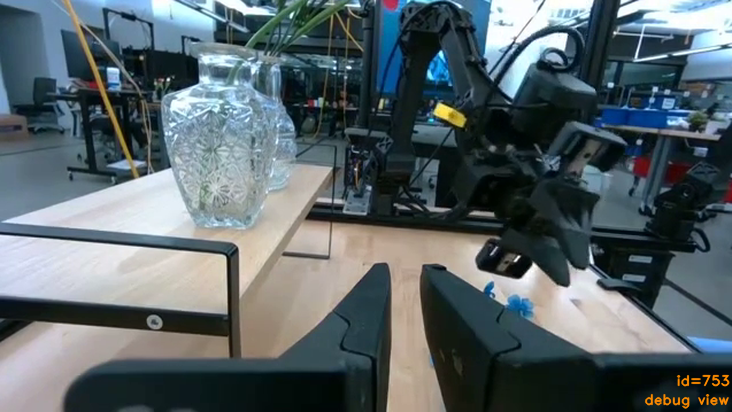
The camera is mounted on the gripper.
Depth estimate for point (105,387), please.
1.4 inches
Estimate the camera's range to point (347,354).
2.3 inches
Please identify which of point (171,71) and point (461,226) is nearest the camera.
point (461,226)
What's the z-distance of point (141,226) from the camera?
10.2 inches
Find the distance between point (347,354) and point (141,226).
10.0 inches
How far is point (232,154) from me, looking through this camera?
9.9 inches
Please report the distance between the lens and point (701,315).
71.4 inches
